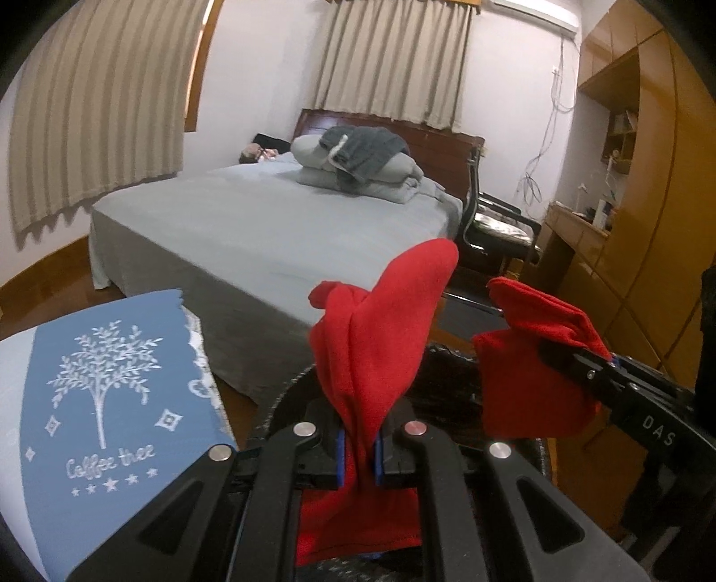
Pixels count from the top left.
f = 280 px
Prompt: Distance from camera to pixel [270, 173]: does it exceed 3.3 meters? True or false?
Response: False.

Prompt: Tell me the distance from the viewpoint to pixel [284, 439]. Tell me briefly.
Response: Around 0.07 meters.

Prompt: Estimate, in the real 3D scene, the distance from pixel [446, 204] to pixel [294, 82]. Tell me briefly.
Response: 2.15 meters

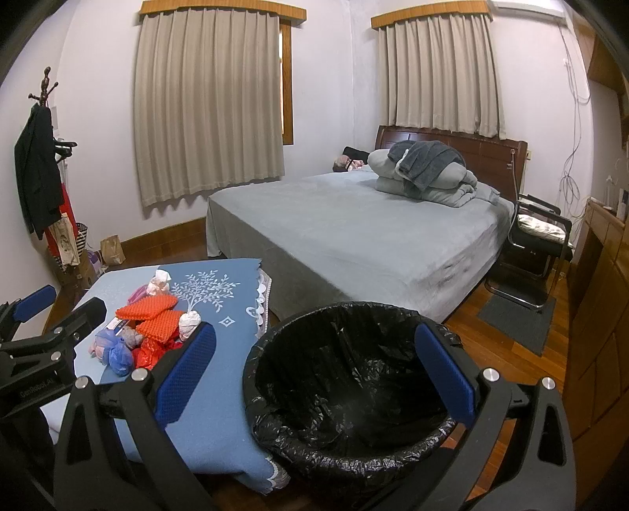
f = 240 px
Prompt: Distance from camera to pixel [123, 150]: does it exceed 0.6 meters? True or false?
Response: True.

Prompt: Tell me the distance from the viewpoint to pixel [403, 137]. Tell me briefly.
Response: Around 2.37 meters.

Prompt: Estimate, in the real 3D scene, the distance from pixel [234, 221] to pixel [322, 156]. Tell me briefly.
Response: 1.95 meters

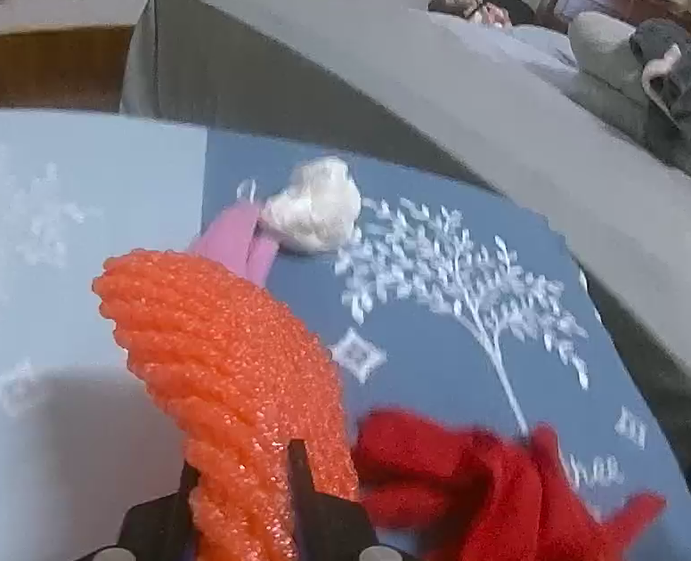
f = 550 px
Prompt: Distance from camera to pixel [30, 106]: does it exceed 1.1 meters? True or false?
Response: True.

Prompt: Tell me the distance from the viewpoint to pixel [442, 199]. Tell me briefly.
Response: Around 0.46 meters.

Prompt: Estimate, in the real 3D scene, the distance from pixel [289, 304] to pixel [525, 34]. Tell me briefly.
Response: 2.48 meters

